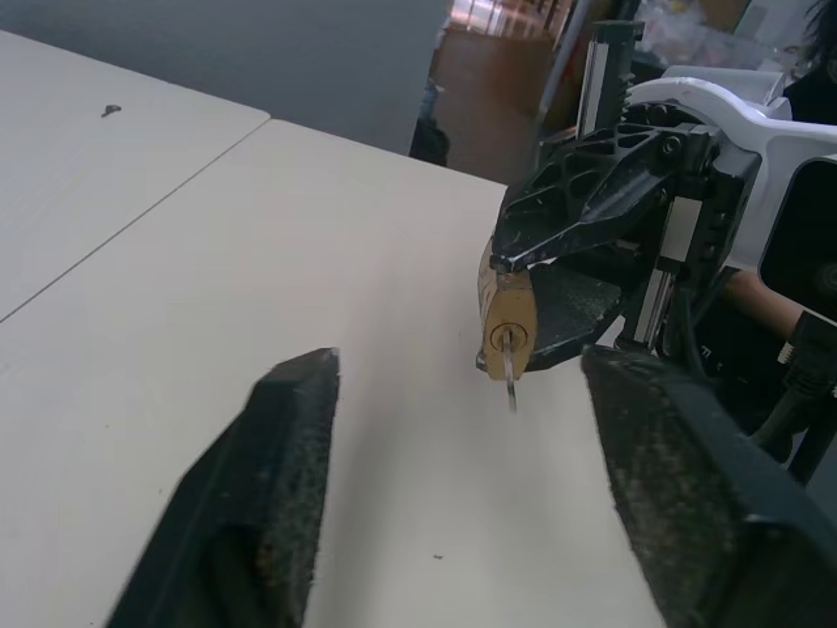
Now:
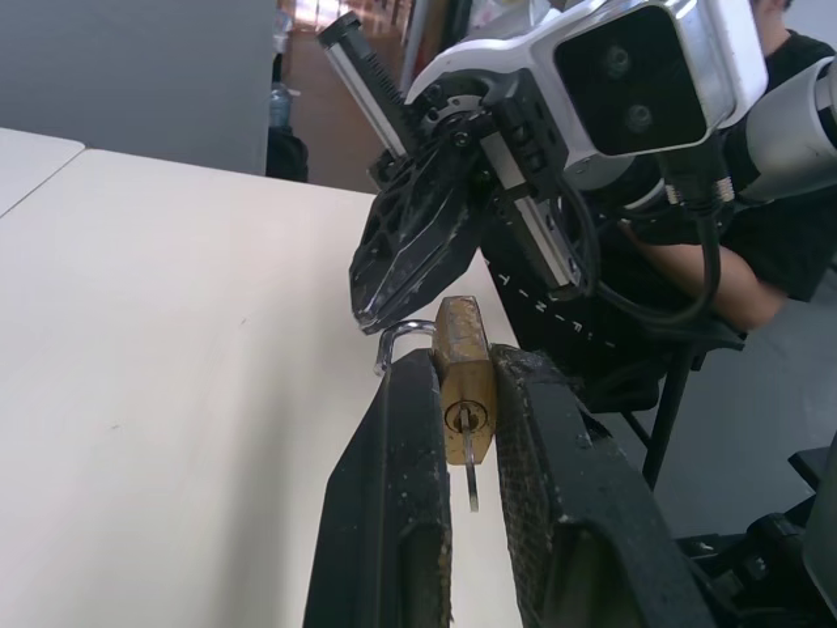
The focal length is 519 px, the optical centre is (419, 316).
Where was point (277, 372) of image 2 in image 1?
[430, 342]
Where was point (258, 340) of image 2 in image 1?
[413, 310]
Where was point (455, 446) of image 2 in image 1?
on the gripper
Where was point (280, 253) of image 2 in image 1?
[435, 233]
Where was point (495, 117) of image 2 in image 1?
moved
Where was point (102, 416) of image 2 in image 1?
[279, 351]
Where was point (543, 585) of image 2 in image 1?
on the gripper
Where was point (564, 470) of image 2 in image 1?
on the gripper
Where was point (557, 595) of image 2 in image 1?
on the gripper
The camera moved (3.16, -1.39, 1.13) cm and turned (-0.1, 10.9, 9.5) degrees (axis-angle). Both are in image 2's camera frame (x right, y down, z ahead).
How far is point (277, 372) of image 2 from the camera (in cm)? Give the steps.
Same point in image 1: (430, 342)
Lens distortion: small
With the camera's turn undone = (430, 342) rotated by (0.1, -10.9, -9.5) degrees = (335, 347)
Parallax in x = 335 - 277 = 58 px
Pixels from centre = 335 - 419 = -84 px
Depth = (focal length * move right - pixels from centre * move ahead) / parallax = (519 * 3.16 - (-84) * 1.13) / 58 = (1640.04 - (-94.92)) / 58 = 1734.96 / 58 = 29.9 cm
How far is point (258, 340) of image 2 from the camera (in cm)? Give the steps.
Same point in image 1: (413, 310)
Lens distortion: small
With the camera's turn undone = (413, 310) rotated by (0.1, -10.9, -9.5) degrees = (312, 318)
Parallax in x = 312 - 258 = 54 px
Pixels from centre = 312 - 419 = -107 px
Depth = (focal length * move right - pixels from centre * move ahead) / parallax = (519 * 3.16 - (-107) * 1.13) / 54 = (1640.04 - (-120.91)) / 54 = 1760.95 / 54 = 32.6 cm
